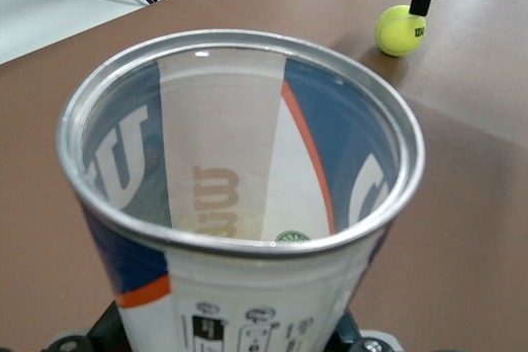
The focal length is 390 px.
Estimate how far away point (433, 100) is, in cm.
49.2
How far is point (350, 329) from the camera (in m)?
0.12
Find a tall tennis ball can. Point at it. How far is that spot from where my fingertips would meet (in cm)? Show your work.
Where the fingertips would meet: at (231, 318), depth ≈ 16.4 cm
Tall tennis ball can: at (243, 166), depth ≈ 15.5 cm
Forward = object depth − fingertip depth = 15.5 − 16.4 = -0.9 cm
Right of the fingertips ≈ 0.5 cm
Down from the fingertips ≈ -6.4 cm
Total distance = √(forward² + right² + down²) = √((-0.9)² + 0.5² + (-6.4)²) = 6.5 cm
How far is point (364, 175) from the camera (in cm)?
12.2
